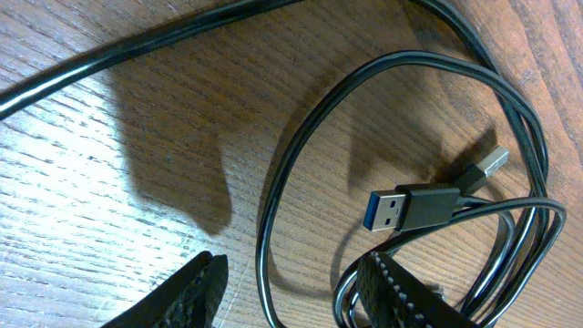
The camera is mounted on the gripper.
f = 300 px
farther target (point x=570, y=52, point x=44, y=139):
Point x=570, y=52
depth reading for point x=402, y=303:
70 mm
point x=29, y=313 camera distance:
97 mm
